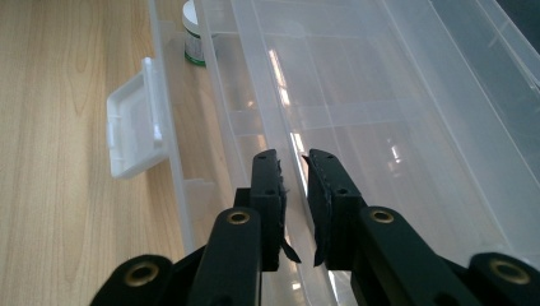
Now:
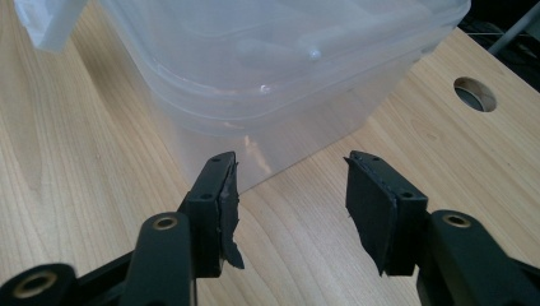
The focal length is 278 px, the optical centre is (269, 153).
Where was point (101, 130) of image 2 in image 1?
[139, 231]
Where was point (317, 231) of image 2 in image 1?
out of view
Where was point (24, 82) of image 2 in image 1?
[90, 161]
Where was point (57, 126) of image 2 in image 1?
[104, 217]
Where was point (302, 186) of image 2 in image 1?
out of view
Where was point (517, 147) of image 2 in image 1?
out of view
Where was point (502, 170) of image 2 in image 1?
out of view
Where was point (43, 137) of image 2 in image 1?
[90, 226]
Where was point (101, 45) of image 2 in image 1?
hidden
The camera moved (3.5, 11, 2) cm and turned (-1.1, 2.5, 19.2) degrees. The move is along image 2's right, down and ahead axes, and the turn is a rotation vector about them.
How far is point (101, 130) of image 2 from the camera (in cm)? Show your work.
Same point in image 1: (139, 231)
Lens distortion: small
Without the rotation = (139, 231) rotated by (1.1, -2.5, -19.2) degrees = (158, 268)
Disparity in y = 268 − 130 = 138 px
Pixels from centre = 268 − 153 = 115 px
Depth = (focal length × move down − pixels from centre × move ahead) / disparity = (278 × 11 − 115 × 2) / 138 = (3058 − 230) / 138 = 2828 / 138 = 20.5 cm
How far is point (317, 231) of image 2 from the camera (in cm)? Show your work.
Same point in image 1: out of view, so can't triangulate
Depth by eye ≈ 19.4 cm
